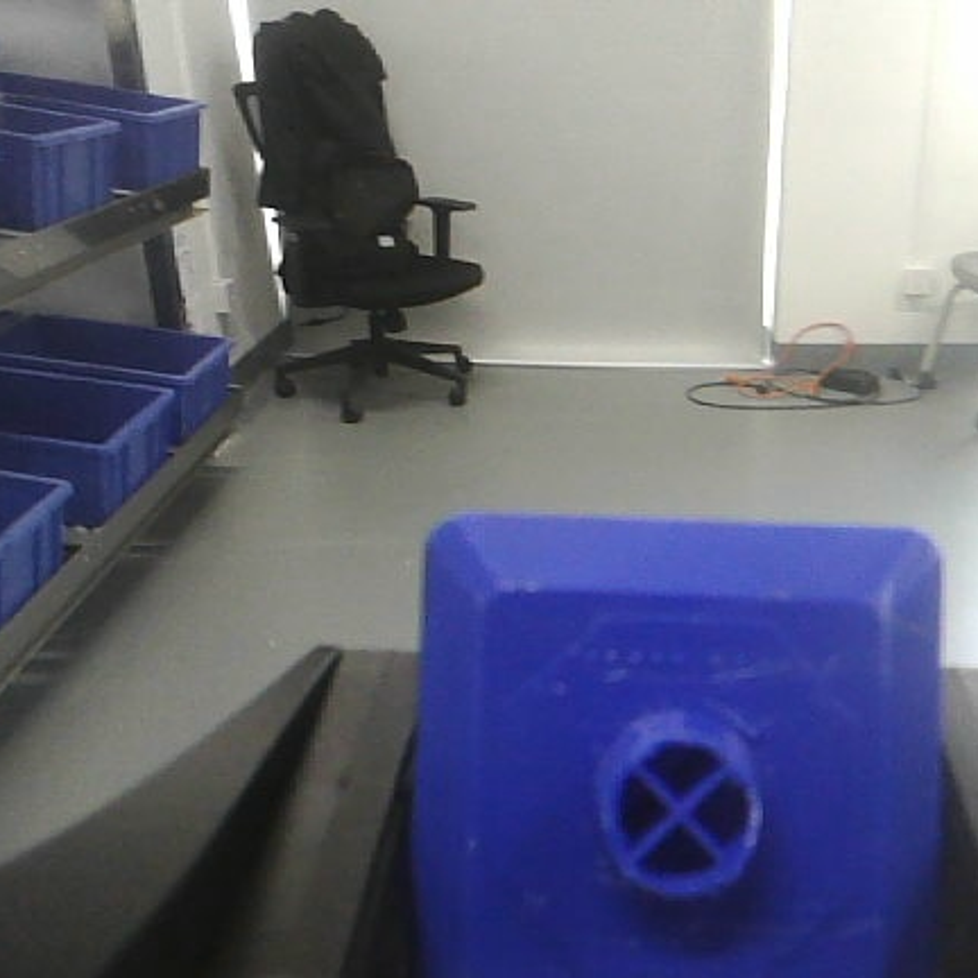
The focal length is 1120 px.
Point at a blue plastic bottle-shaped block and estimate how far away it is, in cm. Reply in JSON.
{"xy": [678, 775], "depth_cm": 8.6}
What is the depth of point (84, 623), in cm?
218.5
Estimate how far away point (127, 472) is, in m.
2.17
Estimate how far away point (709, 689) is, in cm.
8.9
